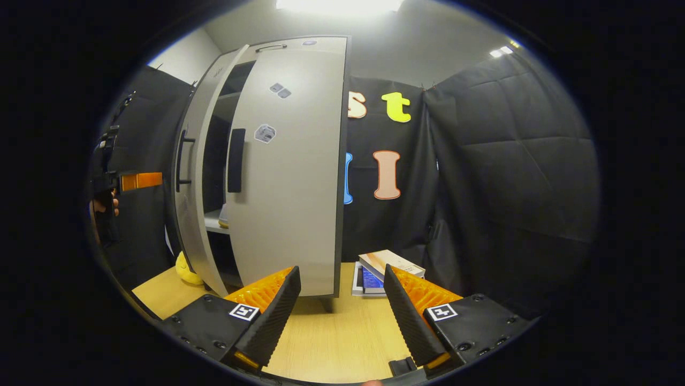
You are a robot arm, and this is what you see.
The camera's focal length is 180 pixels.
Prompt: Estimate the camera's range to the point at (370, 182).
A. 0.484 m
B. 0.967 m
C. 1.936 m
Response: B

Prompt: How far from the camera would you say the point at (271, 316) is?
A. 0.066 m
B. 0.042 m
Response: A

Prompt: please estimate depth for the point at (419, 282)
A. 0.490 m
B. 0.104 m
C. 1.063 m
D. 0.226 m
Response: B

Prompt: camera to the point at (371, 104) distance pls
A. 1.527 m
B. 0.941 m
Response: B

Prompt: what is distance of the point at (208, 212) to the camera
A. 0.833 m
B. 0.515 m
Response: B

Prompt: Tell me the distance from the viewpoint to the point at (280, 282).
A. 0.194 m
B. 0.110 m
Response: B

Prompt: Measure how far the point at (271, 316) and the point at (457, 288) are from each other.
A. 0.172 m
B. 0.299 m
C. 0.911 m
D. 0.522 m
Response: C

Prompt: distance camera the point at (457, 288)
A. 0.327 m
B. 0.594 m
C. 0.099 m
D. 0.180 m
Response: B

